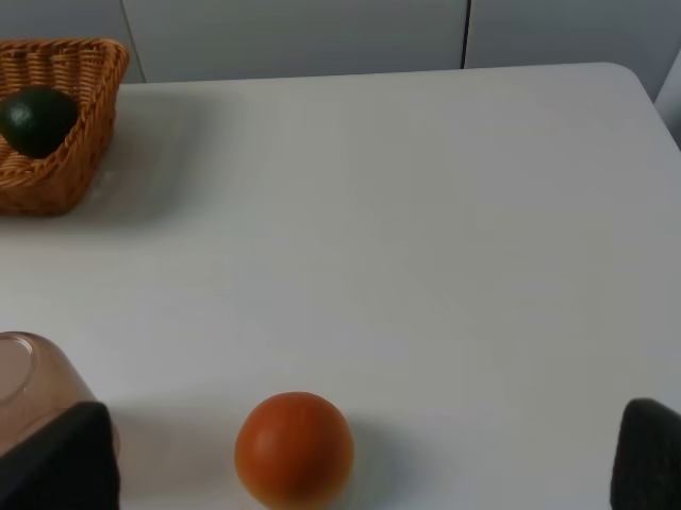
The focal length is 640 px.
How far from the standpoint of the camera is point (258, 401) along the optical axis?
1.363 feet

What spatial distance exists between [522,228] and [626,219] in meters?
0.082

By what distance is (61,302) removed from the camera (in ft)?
1.561

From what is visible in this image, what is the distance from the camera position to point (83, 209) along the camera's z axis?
0.541 meters

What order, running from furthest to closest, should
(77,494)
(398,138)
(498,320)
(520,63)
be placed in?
(520,63) > (398,138) > (498,320) > (77,494)

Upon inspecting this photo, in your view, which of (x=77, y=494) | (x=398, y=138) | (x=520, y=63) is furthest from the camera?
(x=520, y=63)

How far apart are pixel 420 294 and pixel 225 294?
0.144m

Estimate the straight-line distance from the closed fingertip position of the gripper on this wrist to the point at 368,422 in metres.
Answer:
0.292

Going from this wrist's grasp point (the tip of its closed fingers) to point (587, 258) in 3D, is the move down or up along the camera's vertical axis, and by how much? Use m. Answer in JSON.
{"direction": "up", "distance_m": 0.031}

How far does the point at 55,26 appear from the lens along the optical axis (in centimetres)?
71.8

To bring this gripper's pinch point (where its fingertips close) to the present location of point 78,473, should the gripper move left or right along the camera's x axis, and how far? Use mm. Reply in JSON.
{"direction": "left", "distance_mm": 46}

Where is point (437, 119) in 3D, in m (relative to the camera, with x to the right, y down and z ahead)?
(0.094, -0.133, 0.608)

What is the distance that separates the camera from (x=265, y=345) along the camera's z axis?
0.444 metres

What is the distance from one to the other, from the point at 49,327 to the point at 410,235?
27.6 cm

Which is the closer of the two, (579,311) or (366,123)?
(579,311)

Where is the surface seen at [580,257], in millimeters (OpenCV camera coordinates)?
(182, -1, 487)

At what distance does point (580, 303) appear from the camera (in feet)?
1.503

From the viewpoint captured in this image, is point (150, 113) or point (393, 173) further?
point (150, 113)

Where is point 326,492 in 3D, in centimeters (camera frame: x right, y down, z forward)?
(-0.7, 12.2, 33.6)

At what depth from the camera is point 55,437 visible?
0.100 metres

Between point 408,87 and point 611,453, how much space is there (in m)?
0.398

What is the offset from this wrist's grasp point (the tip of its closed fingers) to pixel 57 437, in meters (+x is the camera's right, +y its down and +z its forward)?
(-0.048, -0.003, -0.019)

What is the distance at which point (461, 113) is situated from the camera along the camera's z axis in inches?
24.12

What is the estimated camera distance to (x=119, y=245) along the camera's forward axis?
20.19 inches

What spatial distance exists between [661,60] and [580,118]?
212 mm

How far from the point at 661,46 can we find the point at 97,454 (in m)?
0.777

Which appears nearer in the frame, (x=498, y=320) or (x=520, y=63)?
(x=498, y=320)
